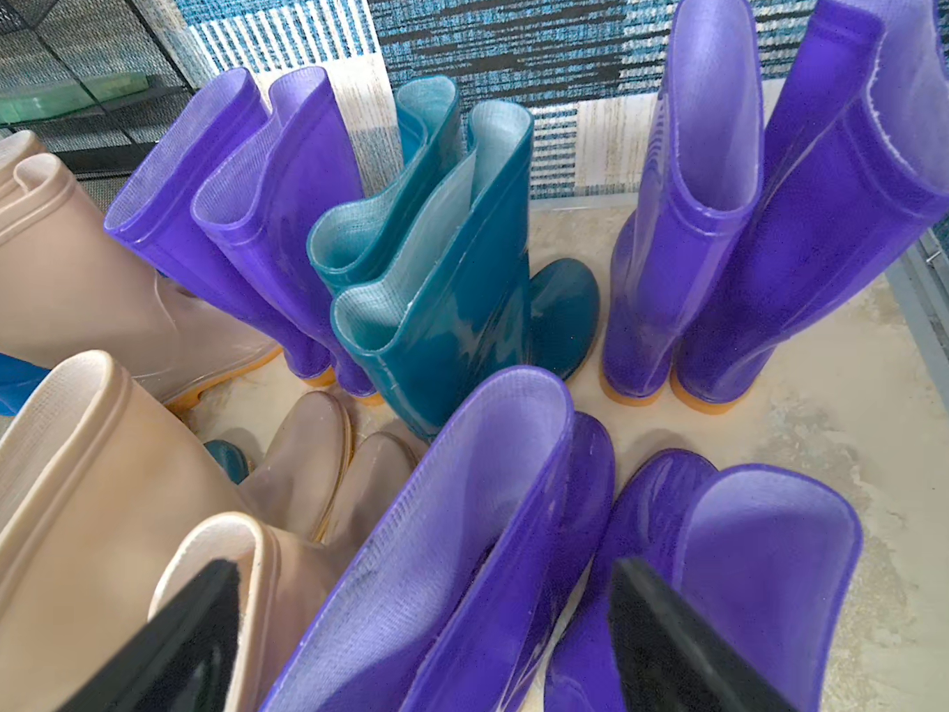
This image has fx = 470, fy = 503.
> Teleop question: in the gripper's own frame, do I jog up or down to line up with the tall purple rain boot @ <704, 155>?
up
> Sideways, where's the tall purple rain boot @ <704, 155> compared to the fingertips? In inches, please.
5.4 in right
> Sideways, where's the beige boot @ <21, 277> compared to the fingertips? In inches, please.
12.7 in left
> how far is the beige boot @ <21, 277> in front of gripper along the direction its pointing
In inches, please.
11.1 in
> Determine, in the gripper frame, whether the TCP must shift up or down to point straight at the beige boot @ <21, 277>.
down
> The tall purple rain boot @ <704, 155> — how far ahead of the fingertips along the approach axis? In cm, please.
18.1 cm
